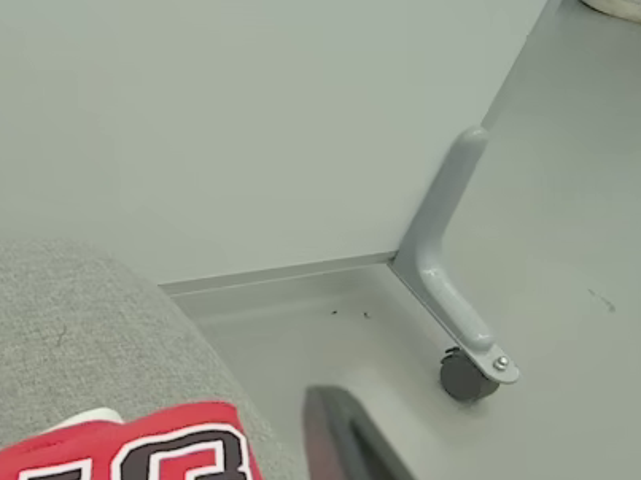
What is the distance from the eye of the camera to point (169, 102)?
2.275 feet

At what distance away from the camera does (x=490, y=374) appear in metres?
0.88

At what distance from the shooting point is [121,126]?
26.73 inches

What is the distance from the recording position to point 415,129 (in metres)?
0.90

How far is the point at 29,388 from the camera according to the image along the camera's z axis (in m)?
0.27

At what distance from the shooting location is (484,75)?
891mm

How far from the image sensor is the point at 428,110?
0.89 meters

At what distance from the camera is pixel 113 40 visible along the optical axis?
2.037 ft

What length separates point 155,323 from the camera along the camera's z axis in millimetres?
332
